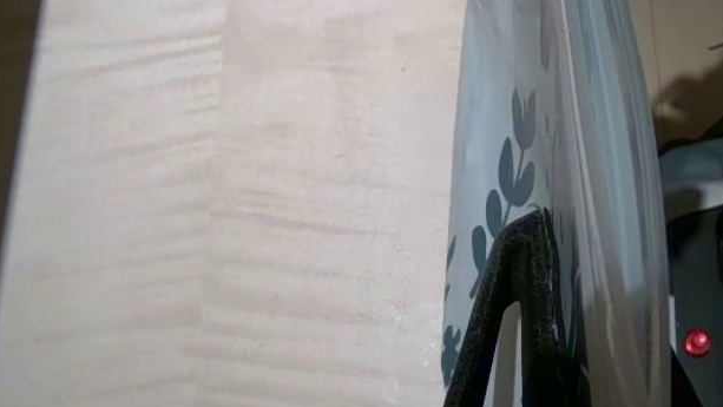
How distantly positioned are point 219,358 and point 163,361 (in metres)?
0.021

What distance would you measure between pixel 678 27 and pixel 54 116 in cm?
100.6

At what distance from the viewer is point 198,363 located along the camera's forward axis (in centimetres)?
28.2

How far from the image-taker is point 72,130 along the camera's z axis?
0.329 meters

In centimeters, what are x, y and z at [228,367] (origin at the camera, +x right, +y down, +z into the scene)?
(-4.6, 5.9, 27.9)

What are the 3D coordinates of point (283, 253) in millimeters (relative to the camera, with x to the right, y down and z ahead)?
(-27, 19, 290)

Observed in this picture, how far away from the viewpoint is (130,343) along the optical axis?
29.1 centimetres

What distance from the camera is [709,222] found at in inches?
30.16

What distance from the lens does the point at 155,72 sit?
33.0 centimetres

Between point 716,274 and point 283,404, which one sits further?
point 716,274

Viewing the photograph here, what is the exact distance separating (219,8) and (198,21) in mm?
10

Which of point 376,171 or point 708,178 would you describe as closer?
point 376,171

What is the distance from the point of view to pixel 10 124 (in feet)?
1.104

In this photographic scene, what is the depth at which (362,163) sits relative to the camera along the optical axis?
0.295 meters

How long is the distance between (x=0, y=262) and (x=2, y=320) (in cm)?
2.3

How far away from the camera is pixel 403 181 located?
28.9 centimetres

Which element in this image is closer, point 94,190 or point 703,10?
point 94,190
